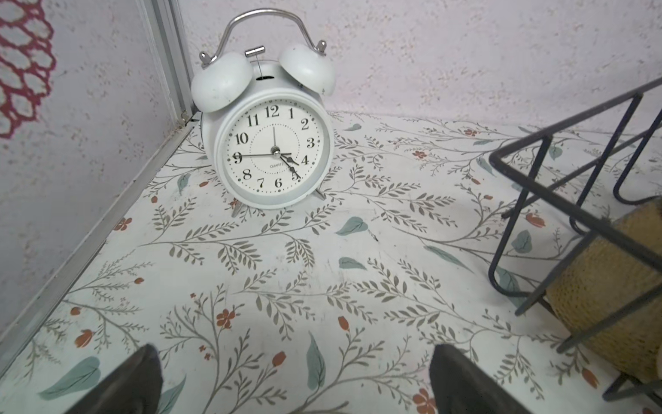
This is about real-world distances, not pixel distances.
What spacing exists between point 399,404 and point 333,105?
1.144 feet

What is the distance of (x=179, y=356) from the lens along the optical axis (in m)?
0.183

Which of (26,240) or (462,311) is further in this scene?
(26,240)

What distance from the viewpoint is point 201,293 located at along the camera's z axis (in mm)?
213

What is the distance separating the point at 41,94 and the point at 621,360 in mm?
458

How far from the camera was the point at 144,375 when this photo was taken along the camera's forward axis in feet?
0.268

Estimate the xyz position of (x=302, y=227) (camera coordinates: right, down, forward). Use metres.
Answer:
(-0.027, 0.017, 0.261)

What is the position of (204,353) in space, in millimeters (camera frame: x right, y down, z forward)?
(-83, 89, 185)

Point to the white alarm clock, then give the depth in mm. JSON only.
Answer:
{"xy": [274, 151], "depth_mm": 230}

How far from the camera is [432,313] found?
0.214 metres

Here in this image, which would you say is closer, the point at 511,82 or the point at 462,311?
the point at 462,311

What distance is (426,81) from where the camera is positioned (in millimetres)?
396

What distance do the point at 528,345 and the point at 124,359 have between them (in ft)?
0.860

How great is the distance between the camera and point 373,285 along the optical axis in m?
0.227

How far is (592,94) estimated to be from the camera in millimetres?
405

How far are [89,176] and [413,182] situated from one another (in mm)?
347

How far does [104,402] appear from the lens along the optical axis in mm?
67

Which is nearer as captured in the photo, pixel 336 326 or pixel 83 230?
pixel 336 326
